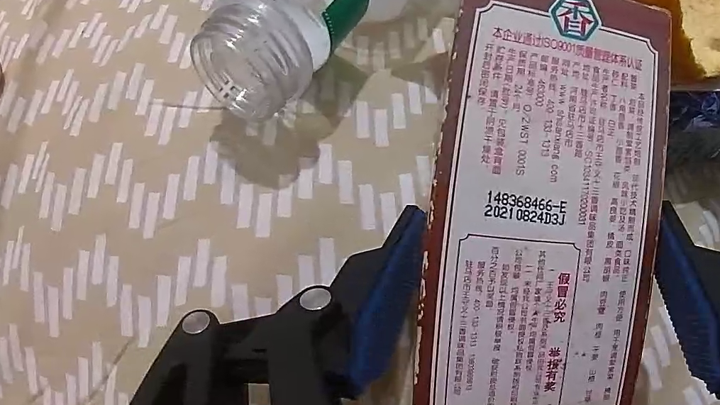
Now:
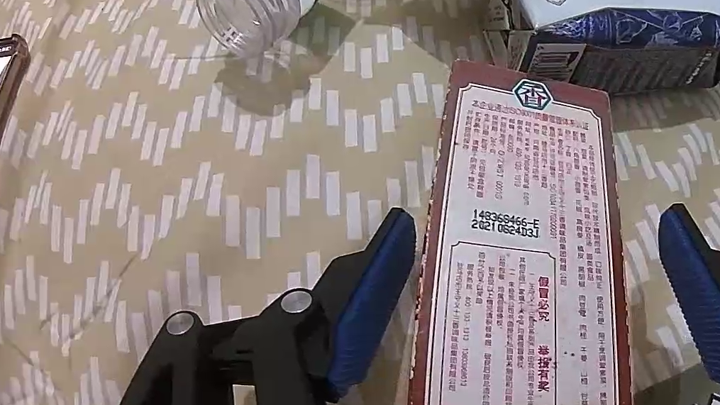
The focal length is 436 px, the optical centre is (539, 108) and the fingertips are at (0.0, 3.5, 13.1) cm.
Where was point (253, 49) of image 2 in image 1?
[257, 110]
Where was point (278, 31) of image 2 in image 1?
[286, 93]
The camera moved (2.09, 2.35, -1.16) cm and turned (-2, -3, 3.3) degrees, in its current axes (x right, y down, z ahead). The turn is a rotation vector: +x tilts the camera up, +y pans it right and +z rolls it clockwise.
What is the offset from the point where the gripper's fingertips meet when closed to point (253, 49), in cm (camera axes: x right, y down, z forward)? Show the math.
Match in image 1: (257, 110)
Lens distortion: too large to triangulate
Depth: about 13.1 cm
Right of the camera: about -10.2 cm
Down from the camera: about -2.1 cm
Offset = (right, down, depth) - fingertips = (-10.2, -2.1, 13.1) - (0.0, 3.5, 13.1) = (-10.2, -5.6, 0.0) cm
If I closed now, would that point be between the fingertips? no
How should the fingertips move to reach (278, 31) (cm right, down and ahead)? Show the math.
Match in image 1: (286, 93)
Lens distortion: too large to triangulate
Depth: about 13.2 cm
Right of the camera: about -9.2 cm
Down from the camera: about -2.7 cm
Offset = (right, down, depth) - fingertips = (-9.2, -2.7, 13.2) - (0.0, 3.5, 13.1) = (-9.2, -6.2, 0.1) cm
If I closed now, would that point be between the fingertips? no
